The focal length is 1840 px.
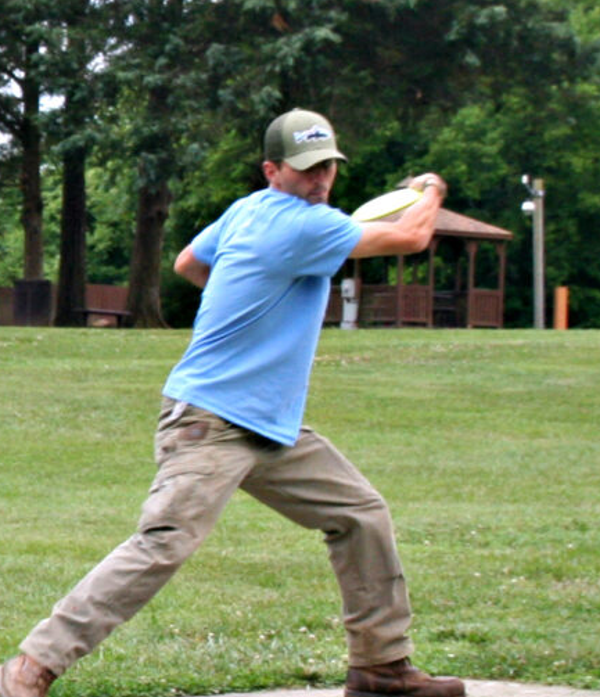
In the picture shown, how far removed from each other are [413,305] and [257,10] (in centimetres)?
1250

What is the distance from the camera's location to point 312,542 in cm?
1187

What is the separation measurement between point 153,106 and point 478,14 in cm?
644

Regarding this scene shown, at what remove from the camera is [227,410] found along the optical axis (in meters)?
5.92

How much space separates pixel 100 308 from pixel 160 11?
55.5 feet

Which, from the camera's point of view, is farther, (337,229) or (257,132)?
(257,132)

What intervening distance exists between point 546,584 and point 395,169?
1769 inches

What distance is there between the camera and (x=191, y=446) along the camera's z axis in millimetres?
5907

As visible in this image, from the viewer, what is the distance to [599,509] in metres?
13.5

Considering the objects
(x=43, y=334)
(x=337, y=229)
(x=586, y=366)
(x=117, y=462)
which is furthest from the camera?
(x=43, y=334)

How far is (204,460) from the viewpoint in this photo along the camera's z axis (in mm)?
5860

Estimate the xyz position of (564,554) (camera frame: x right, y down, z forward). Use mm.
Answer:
(1550, 1210, 10746)

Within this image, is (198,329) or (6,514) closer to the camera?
(198,329)

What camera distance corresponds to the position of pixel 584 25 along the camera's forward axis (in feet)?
177

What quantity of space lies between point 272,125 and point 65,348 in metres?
22.7

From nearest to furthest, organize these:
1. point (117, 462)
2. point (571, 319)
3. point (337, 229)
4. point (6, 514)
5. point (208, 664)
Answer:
point (337, 229) → point (208, 664) → point (6, 514) → point (117, 462) → point (571, 319)

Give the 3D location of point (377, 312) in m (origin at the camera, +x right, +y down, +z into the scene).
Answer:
(1.90, -0.88, 44.92)

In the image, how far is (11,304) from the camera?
46986mm

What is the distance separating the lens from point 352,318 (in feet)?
144

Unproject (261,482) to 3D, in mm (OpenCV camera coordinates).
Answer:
(-129, 446, 6086)

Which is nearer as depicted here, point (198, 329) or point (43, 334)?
point (198, 329)

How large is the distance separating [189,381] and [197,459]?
28cm

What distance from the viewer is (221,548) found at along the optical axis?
1156 cm
